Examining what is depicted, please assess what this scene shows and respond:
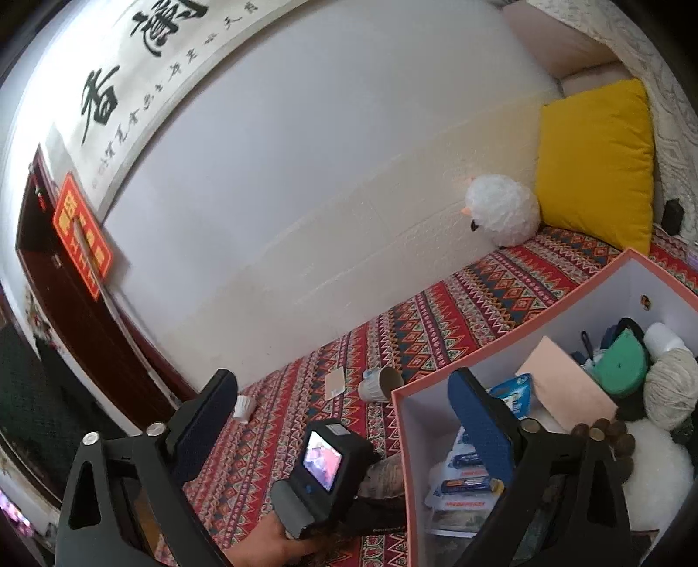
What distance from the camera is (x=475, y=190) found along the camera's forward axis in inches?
21.72

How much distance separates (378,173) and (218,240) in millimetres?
476

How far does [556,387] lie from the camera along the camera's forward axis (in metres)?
0.18

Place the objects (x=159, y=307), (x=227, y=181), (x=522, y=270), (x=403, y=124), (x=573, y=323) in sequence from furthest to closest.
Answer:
(x=159, y=307) > (x=227, y=181) > (x=403, y=124) > (x=522, y=270) > (x=573, y=323)

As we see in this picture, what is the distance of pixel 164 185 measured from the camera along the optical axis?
0.64 meters

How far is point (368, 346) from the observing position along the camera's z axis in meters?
0.61

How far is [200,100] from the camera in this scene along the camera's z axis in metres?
0.53

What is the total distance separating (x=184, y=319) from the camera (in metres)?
0.84

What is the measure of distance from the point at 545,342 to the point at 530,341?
0.02 m

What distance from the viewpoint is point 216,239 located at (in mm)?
707

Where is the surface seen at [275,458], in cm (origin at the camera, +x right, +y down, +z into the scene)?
(-13.7, 32.8, 46.4)

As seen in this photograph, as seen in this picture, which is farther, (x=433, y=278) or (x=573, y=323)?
(x=433, y=278)

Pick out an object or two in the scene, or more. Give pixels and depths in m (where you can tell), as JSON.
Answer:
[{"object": "card", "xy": [335, 384], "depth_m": 0.564}, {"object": "box", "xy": [580, 322]}, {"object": "white plush ball", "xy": [501, 208], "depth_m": 0.510}]

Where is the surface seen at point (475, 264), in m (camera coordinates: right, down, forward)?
(0.330, -0.081, 0.608)

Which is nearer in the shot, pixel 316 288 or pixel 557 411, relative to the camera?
pixel 557 411

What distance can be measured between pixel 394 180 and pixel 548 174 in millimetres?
403

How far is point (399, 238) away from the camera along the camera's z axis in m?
0.67

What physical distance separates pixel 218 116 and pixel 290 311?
0.61 metres
